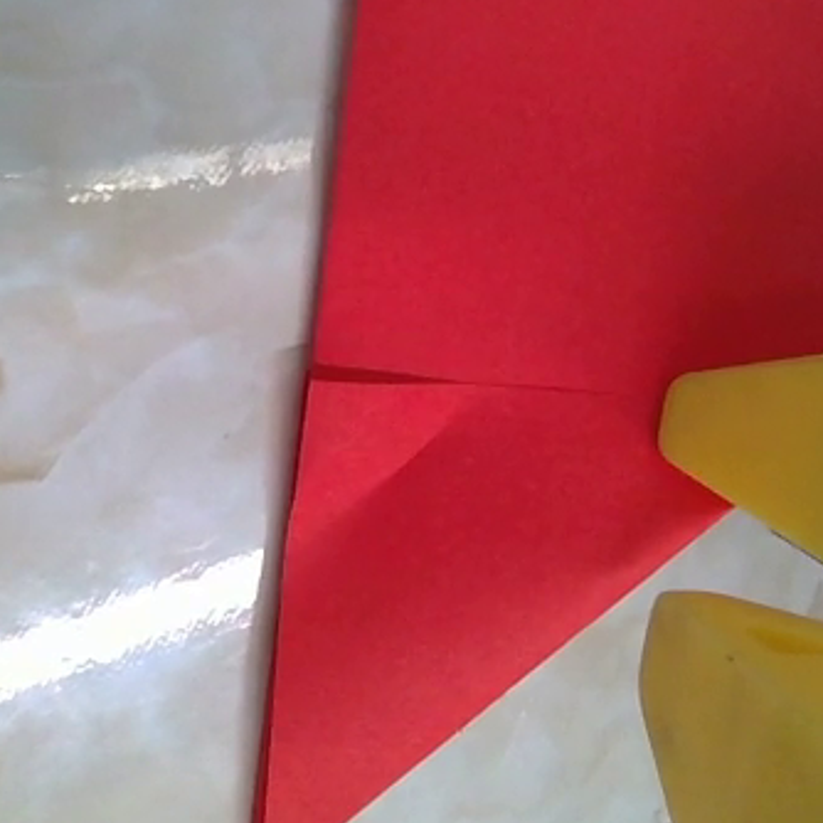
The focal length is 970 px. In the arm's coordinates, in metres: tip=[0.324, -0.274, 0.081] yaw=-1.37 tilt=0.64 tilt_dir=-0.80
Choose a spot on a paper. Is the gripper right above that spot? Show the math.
Paper: at (607, 139)
Where the gripper would land: (71, 456)
Gap right in the picture ≈ 0.101 m
Gap up in the picture ≈ 0.050 m
Picture right, in the arm's axes = (cos(yaw), sin(yaw)) = (cos(-1.37), sin(-1.37)) = (0.199, -0.980)
Picture up, in the arm's axes = (-sin(yaw), cos(yaw)) = (0.980, 0.199)
Move = gap right × picture right + gap up × picture up = 0.101 × (0.199, -0.980) + 0.050 × (0.980, 0.199) = (0.069, -0.089) m
Goal = tip + move = (0.324, -0.274) + (0.069, -0.089) = (0.393, -0.363) m
Distance to move = √(0.069² + (-0.089)²) = 0.113 m
Lined up (within 0.02 m)? 0.113 ≥ 0.02, so no
